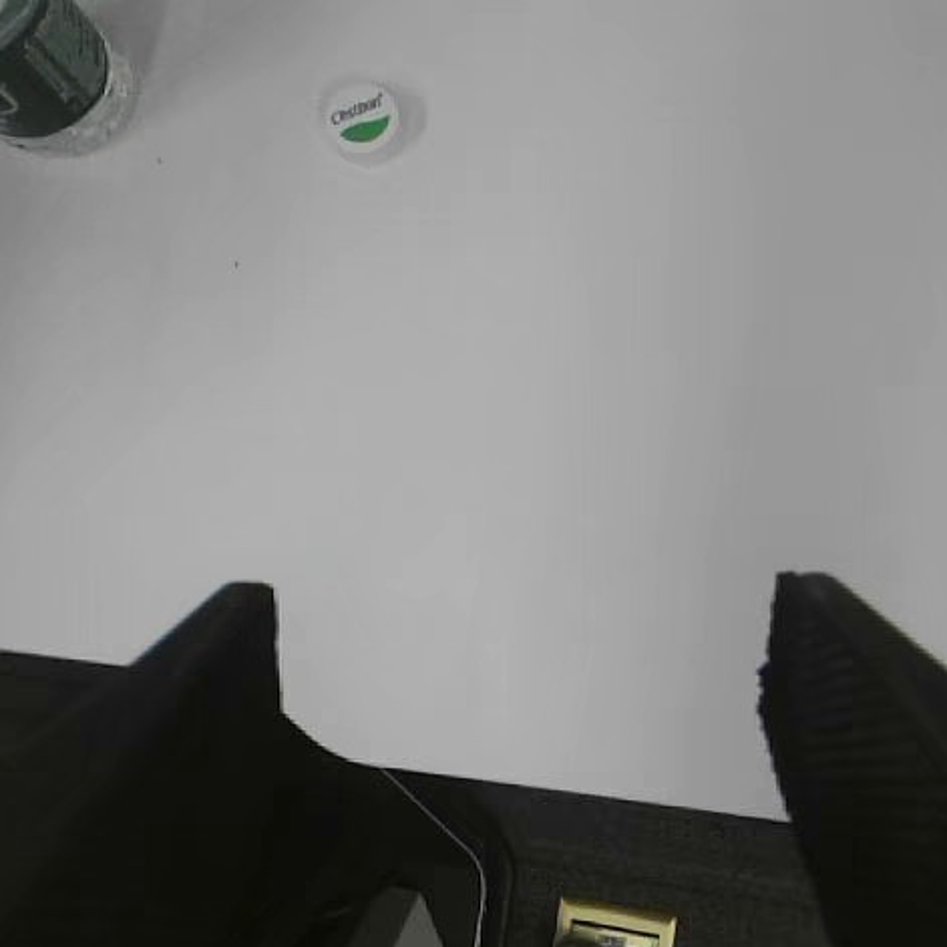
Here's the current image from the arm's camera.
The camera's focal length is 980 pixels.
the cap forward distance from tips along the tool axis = 0.321 m
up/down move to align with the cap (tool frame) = up: 0.029 m
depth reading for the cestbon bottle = 0.348 m
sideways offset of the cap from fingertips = left: 0.060 m
